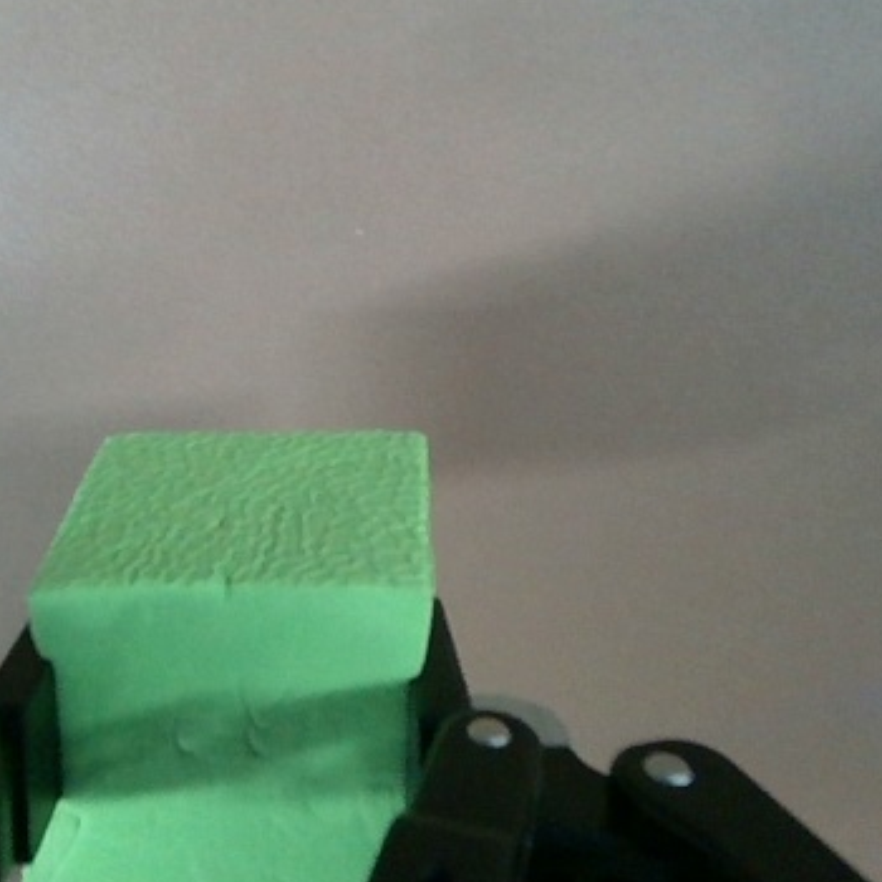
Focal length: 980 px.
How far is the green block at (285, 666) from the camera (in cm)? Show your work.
Actual span ≈ 4.9 cm
Endpoints: (56, 666), (419, 666)
Span in pixels = 419 − 56 = 363 px
Distance = focal length × actual span ÷ span in pixels = 980 × 4.9 ÷ 363 = 13.2 cm
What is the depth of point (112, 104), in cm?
27.9
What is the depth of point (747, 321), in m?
0.28
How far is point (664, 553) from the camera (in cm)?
30.2
